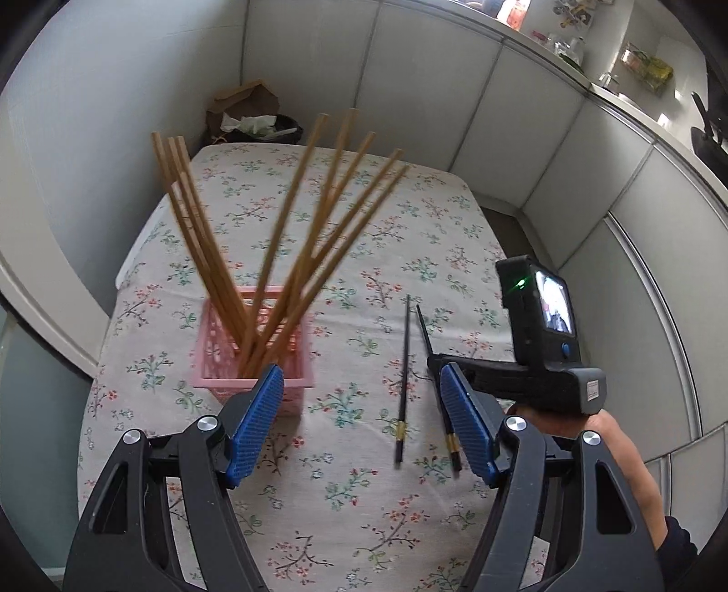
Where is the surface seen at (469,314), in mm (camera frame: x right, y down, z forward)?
(142, 22, 358)

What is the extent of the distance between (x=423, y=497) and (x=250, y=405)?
0.220 metres

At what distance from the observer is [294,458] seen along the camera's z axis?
21.6 cm

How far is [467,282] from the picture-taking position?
39.1 centimetres

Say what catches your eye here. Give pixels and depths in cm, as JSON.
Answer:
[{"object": "pink basket", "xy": [255, 359], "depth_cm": 19.5}]

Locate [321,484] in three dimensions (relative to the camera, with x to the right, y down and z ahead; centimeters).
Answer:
(-3.8, 16.4, 20.7)

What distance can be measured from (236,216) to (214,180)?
11.2cm

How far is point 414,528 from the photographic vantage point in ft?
0.633

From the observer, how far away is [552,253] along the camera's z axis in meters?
0.904

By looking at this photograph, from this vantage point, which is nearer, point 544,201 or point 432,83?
point 432,83

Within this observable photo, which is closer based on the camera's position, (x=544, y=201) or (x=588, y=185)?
(x=588, y=185)

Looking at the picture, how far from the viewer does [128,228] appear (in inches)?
14.94

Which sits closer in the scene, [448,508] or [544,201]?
[448,508]

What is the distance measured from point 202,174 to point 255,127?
24.1 cm

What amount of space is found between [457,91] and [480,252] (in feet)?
2.220

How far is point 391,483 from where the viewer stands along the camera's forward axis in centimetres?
21.8

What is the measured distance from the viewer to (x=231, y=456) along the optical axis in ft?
0.214

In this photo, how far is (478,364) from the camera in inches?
7.13
